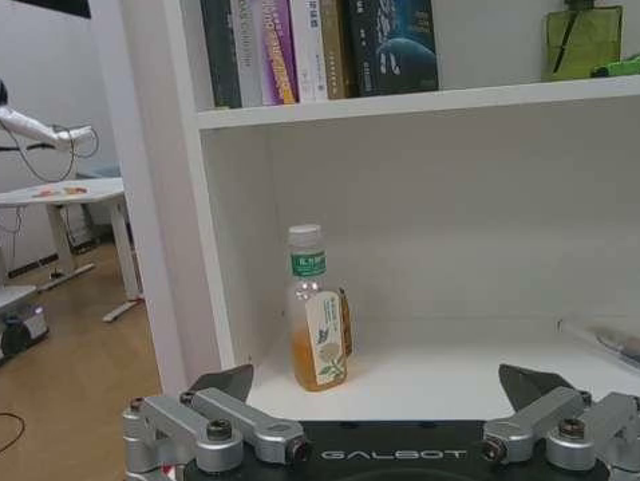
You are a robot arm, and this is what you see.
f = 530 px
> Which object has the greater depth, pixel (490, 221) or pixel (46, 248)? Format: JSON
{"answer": "pixel (46, 248)"}
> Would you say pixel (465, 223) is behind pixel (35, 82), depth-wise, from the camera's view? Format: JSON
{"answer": false}
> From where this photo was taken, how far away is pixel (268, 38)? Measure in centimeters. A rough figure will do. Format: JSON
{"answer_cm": 60}
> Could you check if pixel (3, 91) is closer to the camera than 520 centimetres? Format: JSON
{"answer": true}
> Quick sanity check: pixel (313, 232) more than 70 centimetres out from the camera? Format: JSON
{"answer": false}
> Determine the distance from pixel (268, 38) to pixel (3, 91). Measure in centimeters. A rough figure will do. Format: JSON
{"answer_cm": 276}
